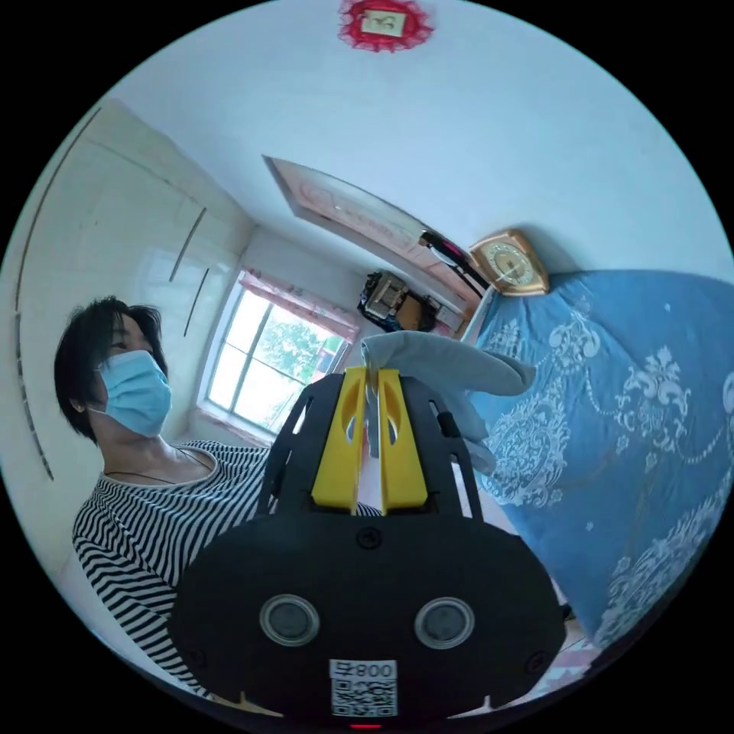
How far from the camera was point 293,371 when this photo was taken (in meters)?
3.461

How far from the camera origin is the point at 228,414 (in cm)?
347.7

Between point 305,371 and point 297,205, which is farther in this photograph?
point 305,371

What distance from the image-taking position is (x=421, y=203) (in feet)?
2.713

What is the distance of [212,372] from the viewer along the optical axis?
3.251 meters

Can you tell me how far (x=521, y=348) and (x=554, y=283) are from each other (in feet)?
1.125

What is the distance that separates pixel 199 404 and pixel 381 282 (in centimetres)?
372.4

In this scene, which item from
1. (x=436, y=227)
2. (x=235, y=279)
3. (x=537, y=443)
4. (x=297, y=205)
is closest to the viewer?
(x=537, y=443)

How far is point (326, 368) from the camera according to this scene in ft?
11.411

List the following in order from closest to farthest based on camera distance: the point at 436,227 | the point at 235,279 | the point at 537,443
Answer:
1. the point at 537,443
2. the point at 436,227
3. the point at 235,279

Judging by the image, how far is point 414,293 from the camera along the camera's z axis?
8.146 feet

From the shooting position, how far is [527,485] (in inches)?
19.85

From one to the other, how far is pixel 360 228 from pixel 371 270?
2.798ft

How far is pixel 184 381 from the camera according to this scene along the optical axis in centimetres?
265.8

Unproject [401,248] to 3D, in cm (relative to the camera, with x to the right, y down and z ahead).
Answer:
(27.3, -105.6, 165.7)

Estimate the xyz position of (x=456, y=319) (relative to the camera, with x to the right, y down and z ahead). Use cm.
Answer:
(100.9, -61.0, 235.7)

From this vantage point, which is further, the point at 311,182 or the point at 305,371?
the point at 305,371

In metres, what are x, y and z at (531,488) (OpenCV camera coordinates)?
(0.492, 0.355, 0.484)

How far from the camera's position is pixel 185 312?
206.7cm

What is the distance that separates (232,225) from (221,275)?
2.459 feet

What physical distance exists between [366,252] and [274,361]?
7.712 ft

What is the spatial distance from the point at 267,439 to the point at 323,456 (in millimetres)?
4051

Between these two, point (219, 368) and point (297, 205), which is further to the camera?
point (219, 368)
